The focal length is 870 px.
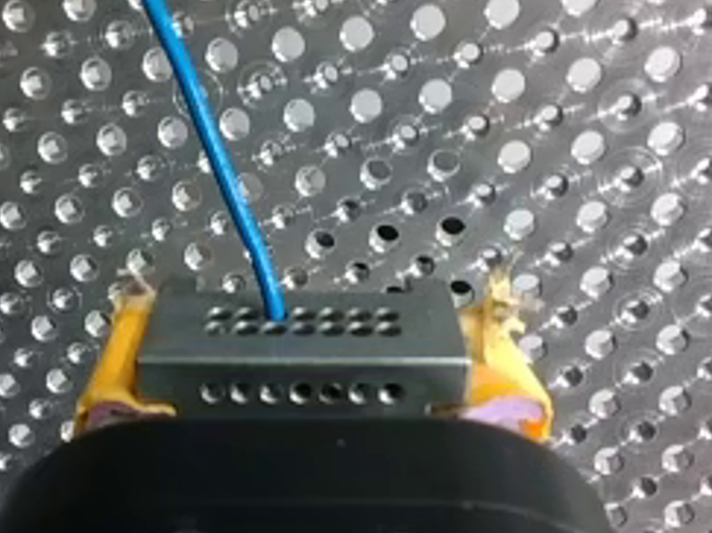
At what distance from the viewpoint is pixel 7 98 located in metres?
0.268

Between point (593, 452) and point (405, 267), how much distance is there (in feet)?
0.276

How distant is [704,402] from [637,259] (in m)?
0.051

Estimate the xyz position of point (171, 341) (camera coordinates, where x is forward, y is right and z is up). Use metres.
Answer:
(0.116, -0.025, -0.010)

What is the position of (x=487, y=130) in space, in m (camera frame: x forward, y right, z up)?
(0.254, 0.037, 0.039)

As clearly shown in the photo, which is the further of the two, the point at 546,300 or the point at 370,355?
the point at 546,300

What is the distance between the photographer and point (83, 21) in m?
0.257

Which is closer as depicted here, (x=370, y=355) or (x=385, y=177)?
(x=370, y=355)

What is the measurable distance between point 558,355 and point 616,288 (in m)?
0.027

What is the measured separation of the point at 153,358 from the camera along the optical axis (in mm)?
113

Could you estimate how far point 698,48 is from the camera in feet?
0.786

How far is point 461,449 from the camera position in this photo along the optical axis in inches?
3.31

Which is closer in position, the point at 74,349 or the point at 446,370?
the point at 446,370

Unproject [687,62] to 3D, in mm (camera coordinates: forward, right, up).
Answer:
(241, 88, 54)

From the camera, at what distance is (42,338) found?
295 millimetres

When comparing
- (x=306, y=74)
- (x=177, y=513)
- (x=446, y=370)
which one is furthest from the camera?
(x=306, y=74)

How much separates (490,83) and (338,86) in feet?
0.141

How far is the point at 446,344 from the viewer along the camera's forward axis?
117 mm

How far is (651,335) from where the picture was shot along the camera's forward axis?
267 mm

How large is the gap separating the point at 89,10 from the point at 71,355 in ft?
0.379

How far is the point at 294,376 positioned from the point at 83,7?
0.184m

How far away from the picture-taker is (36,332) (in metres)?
0.295

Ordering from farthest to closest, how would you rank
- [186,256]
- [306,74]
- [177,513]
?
[186,256]
[306,74]
[177,513]
